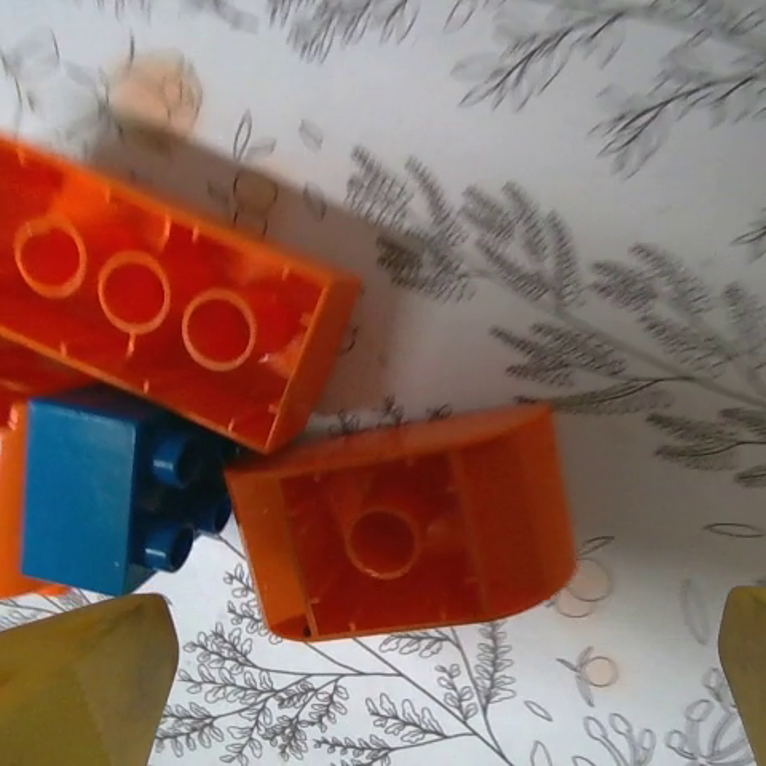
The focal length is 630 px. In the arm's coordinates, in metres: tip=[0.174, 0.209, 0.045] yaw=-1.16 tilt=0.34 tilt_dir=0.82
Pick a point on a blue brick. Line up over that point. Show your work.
Blue brick: pixel (125, 485)
Where the gripper would land: (457, 584)
Error right in the picture ≈ -0.053 m
Error up in the picture ≈ 0.019 m
Picture right, in the arm's axes = (cos(yaw), sin(yaw)) = (cos(-1.16), sin(-1.16)) = (0.399, -0.917)
Picture up, in the arm's axes = (-sin(yaw), cos(yaw)) = (0.917, 0.399)
Move = error right × picture right + error up × picture up = -0.053 × (0.399, -0.917) + 0.019 × (0.917, 0.399) = (-0.004, 0.056) m
Target = tip + move = (0.174, 0.209) + (-0.004, 0.056) = (0.170, 0.265) m
Distance to move = √((-0.004)² + 0.056²) = 0.056 m
Lined up before moving (within 0.02 m)? 0.056 ≥ 0.02, so no
